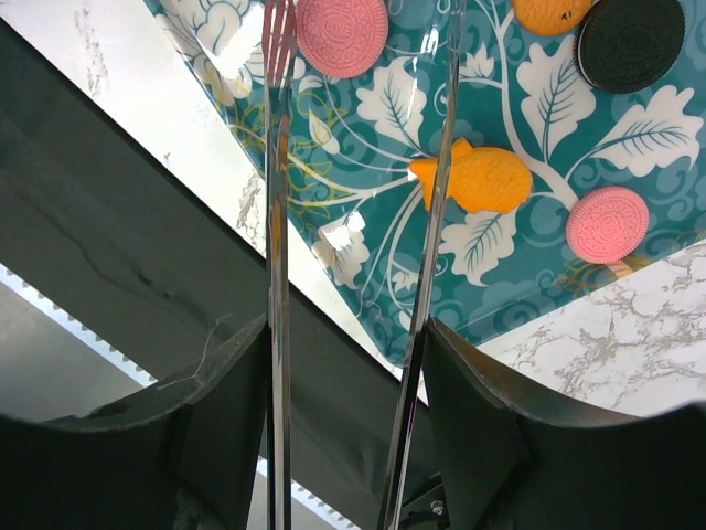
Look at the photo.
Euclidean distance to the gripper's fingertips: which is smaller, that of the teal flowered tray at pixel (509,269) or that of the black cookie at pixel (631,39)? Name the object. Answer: The teal flowered tray
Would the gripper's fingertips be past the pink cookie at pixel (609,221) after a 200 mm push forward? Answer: Yep
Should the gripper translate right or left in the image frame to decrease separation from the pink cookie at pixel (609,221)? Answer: Right
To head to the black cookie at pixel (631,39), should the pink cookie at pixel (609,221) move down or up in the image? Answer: Up
